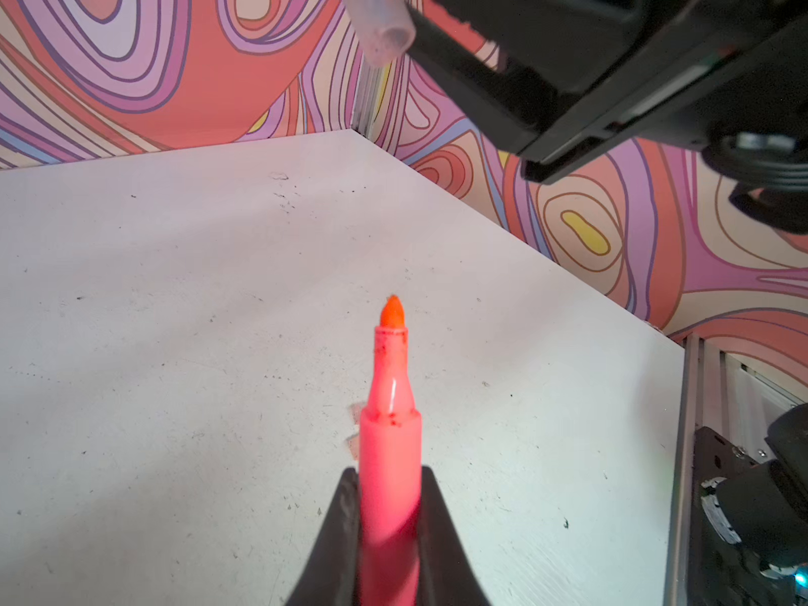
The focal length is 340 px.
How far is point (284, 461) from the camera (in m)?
0.243
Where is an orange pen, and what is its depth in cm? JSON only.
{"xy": [395, 493], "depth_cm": 7.1}
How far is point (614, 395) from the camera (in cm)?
37.3
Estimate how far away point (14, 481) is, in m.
0.198
